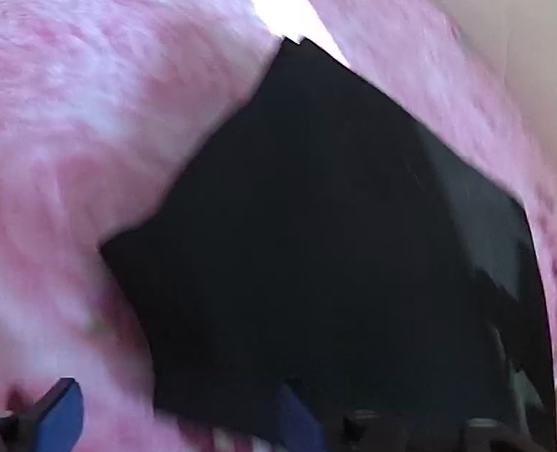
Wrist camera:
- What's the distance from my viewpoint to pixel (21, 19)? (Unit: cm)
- Maybe 26.0cm.
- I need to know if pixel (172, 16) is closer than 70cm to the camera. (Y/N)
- Y
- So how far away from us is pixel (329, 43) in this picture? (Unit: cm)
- That's 49.6cm.
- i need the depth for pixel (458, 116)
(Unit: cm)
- Estimated at 60.8cm.
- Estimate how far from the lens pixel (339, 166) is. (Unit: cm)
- That's 26.2cm.
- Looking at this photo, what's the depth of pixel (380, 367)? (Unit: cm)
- Close to 23.1cm.
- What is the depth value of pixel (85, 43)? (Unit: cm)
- About 28.1cm from the camera.
